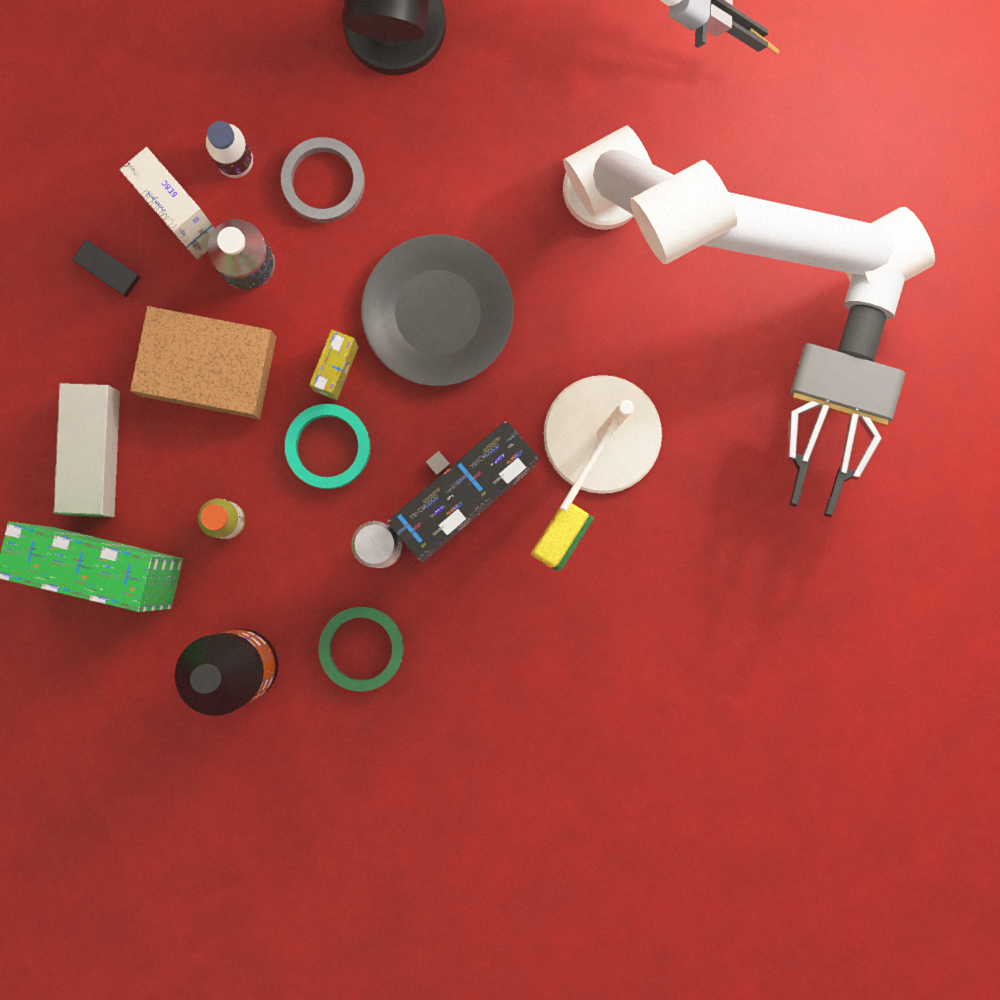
The depth of the plate near (x=437, y=310) is 7.3 feet.
The scene depth at the box near (x=89, y=567) is 6.5 feet.
Relative to the camera, point (x=593, y=492) sits at a depth of 7.3 feet.
